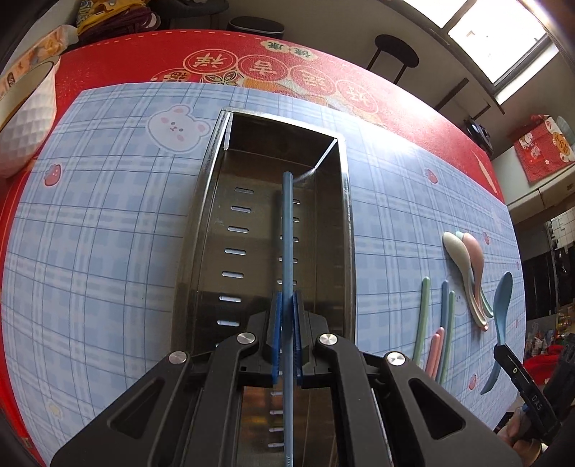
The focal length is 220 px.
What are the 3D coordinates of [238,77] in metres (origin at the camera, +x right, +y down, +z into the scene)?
(-0.056, -0.193, 0.209)

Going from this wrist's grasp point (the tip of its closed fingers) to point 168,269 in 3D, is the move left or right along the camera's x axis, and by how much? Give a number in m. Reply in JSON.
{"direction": "left", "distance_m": 0.076}

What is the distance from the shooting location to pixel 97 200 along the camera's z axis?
0.404 feet

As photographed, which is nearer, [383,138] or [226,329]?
[226,329]

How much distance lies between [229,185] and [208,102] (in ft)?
0.341

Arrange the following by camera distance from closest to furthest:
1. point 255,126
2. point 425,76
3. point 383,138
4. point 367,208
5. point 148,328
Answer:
point 148,328 → point 255,126 → point 367,208 → point 383,138 → point 425,76

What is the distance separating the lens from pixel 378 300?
169mm

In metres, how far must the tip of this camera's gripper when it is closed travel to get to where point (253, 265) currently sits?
0.032

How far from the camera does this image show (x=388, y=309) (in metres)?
0.169

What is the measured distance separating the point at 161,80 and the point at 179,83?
27mm

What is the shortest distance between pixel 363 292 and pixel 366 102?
276 millimetres

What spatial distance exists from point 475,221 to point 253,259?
14.79 inches

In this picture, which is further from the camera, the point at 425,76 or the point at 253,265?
the point at 425,76

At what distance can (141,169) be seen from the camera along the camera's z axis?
14.2cm

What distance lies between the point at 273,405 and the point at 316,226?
0.443 ft

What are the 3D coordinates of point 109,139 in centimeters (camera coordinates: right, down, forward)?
(-16.1, -9.1, 13.9)

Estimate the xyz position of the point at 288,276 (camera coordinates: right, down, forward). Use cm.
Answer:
(0.1, 2.2, 12.8)

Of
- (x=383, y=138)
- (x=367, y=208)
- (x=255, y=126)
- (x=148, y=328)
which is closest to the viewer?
(x=148, y=328)

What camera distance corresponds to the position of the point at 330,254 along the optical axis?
0.141 m

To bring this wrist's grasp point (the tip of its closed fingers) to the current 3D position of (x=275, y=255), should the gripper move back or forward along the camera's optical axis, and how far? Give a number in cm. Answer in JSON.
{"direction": "forward", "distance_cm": 2.4}

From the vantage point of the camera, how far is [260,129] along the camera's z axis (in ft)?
0.490

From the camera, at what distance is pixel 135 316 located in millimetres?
112

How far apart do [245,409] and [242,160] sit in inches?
7.36

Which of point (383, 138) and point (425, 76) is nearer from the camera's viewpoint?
point (383, 138)

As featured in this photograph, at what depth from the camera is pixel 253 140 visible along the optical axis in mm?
161

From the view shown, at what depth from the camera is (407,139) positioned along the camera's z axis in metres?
0.270

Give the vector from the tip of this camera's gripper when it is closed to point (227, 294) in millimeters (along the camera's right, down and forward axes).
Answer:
(-37, 1, 5)
